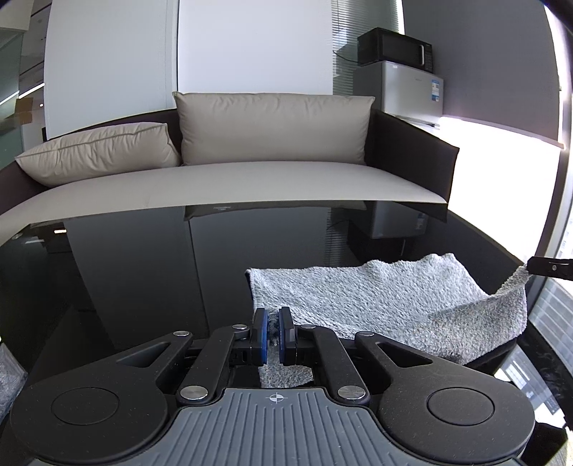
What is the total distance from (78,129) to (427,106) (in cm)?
213.9

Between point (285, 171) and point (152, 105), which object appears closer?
point (285, 171)

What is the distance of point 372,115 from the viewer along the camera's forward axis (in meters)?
1.246

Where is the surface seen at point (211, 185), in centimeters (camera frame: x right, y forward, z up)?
(-20.5, 81.4, 20.5)

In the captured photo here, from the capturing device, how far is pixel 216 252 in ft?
1.299

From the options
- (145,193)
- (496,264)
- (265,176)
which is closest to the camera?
(496,264)

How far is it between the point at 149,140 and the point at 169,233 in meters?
0.803

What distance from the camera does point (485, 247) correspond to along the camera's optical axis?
16.04 inches

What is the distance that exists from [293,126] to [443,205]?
0.792 m

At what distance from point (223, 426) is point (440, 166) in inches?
41.81

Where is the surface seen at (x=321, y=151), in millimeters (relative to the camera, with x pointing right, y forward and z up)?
(217, 1209, 472)

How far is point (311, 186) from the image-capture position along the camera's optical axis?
806 mm

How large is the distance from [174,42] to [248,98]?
677 mm

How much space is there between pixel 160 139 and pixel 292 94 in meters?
0.656

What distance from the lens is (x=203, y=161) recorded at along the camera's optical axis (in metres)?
1.210

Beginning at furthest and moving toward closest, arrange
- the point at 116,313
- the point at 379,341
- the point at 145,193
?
the point at 145,193
the point at 116,313
the point at 379,341

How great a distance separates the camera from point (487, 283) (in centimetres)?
30.8

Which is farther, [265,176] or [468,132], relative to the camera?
[468,132]

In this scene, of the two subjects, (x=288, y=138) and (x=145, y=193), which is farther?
(x=288, y=138)

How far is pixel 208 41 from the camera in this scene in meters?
1.155

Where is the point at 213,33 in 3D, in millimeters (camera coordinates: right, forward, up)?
(-361, 1132, 1250)

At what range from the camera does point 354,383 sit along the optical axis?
2.54 inches

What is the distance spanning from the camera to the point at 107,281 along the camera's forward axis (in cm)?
32.6
